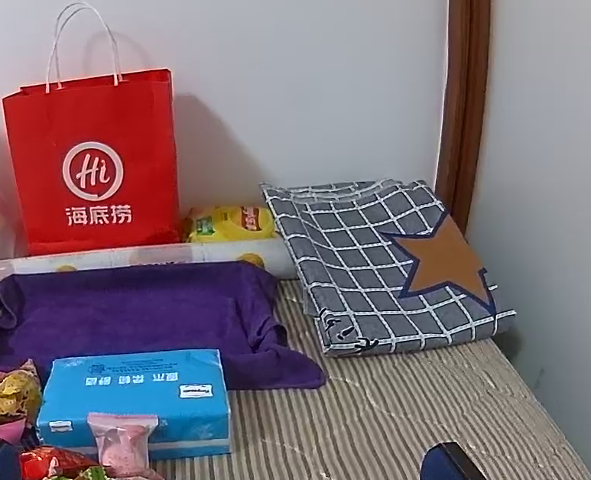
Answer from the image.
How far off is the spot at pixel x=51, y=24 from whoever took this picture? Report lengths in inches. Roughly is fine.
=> 23 in.
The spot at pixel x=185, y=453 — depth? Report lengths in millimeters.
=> 349 mm.
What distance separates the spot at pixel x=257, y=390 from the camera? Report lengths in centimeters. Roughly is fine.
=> 44 cm.
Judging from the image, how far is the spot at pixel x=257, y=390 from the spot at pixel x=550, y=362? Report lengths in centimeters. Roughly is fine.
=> 43 cm.
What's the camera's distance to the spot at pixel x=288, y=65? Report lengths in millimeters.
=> 695 mm.
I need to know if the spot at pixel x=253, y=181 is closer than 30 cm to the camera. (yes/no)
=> No.
